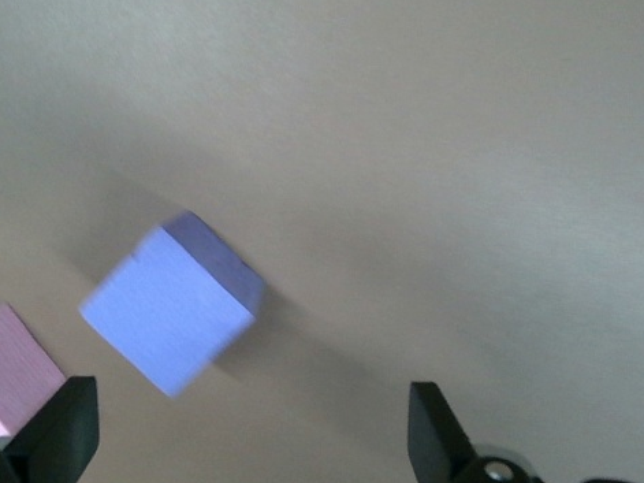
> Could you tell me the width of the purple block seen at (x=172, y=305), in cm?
8.0 centimetres
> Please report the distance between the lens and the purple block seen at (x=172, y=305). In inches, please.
9.7 inches
